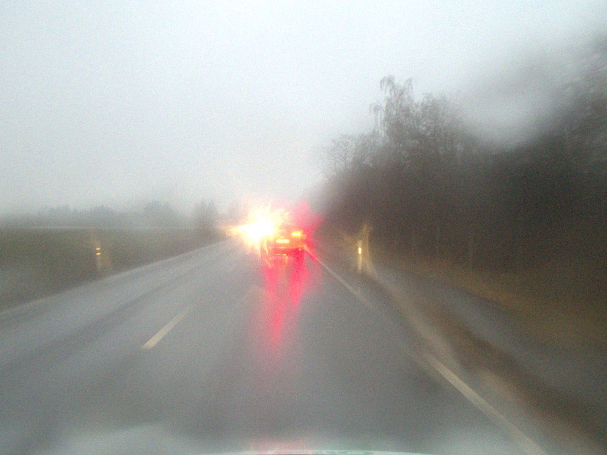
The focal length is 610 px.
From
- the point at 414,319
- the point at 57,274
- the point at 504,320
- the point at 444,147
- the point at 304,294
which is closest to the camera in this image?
the point at 414,319

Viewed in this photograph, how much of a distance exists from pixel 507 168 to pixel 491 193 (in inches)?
57.7

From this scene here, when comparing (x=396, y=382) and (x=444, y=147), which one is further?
(x=444, y=147)

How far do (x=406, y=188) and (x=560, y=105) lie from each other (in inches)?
626

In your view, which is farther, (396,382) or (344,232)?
(344,232)

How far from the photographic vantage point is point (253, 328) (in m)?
8.95

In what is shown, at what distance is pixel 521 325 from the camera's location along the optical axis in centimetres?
1108

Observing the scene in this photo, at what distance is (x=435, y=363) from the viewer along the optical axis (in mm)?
7070

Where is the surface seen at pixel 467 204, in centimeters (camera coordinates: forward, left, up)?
(2574, -687, 93)

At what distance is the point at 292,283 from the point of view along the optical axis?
78.1 feet

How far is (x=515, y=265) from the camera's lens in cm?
2194

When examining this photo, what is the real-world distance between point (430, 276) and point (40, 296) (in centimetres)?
1266

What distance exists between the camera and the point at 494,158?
836 inches

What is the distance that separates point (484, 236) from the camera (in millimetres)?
23587

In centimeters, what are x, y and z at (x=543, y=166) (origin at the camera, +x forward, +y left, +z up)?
(1755, -682, 165)

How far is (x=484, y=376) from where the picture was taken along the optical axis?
6.71m

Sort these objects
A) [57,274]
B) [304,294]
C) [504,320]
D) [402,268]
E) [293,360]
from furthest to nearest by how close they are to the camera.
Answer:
[402,268]
[304,294]
[57,274]
[504,320]
[293,360]

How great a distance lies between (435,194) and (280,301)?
10327 millimetres

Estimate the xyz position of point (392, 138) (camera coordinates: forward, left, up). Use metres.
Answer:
(32.93, -4.74, 4.54)

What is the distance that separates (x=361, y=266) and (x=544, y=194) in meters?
6.08

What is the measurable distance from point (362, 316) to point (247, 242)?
18.9 ft

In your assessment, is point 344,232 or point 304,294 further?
point 304,294

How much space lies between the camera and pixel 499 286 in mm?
16740
